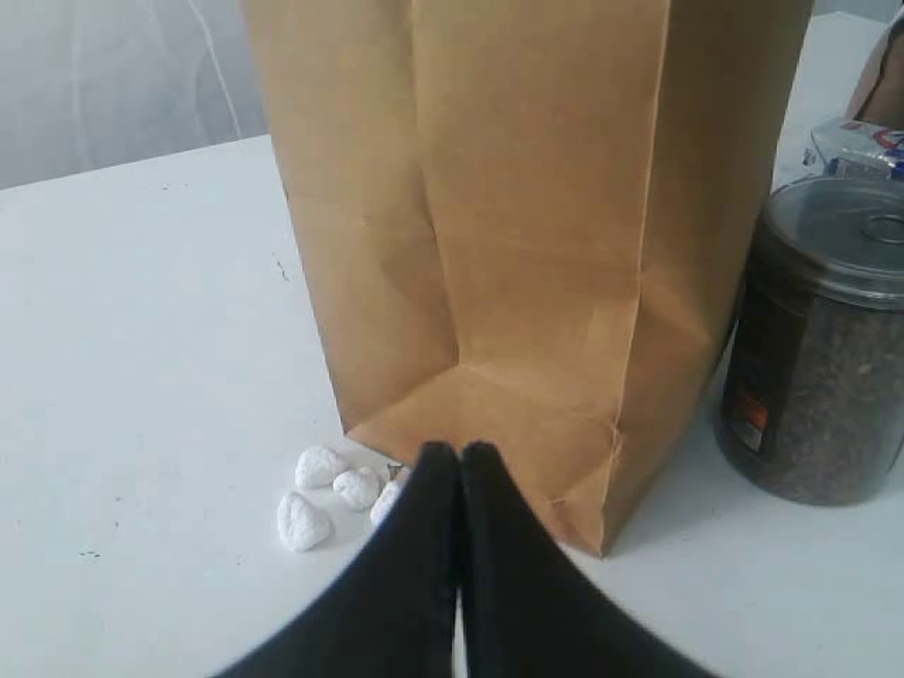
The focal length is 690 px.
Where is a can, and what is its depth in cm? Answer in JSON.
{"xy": [828, 355], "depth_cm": 25.4}
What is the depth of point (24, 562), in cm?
29.6
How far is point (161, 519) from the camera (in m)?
0.310
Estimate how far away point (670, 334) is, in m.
0.209
